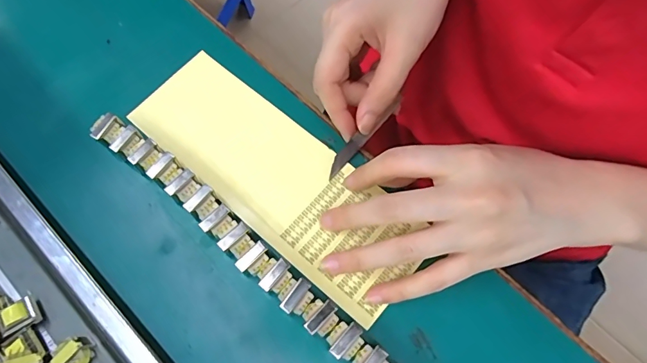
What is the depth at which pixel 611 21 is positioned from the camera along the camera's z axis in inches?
8.78

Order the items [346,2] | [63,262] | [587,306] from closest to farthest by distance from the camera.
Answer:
1. [63,262]
2. [346,2]
3. [587,306]

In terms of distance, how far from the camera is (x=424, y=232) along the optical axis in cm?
23.8

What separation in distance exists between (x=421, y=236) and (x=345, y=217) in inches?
1.75

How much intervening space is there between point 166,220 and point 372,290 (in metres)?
0.136

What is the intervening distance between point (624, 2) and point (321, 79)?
15.3cm

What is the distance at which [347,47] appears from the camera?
0.264m

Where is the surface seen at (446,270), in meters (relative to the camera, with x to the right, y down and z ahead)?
(0.067, 0.050, 0.241)

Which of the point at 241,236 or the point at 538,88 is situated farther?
the point at 538,88

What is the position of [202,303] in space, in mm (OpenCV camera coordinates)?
(-74, 74, 250)

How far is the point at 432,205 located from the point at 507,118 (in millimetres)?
115

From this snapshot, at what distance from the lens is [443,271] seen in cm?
24.1

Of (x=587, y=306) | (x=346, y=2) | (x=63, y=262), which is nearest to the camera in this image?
(x=63, y=262)

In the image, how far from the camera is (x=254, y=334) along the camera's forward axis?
244mm

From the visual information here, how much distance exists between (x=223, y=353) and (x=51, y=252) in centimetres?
11.7

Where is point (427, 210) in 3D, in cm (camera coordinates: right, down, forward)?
(5.4, 1.6, 22.8)

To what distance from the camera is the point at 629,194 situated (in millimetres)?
247

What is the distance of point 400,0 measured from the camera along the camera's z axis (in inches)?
10.43

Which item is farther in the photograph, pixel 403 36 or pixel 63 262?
pixel 403 36

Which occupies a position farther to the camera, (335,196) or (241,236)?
(335,196)

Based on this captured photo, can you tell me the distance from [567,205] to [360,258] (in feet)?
0.372

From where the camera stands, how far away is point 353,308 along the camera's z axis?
25.3cm

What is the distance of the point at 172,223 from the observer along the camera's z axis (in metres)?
0.264
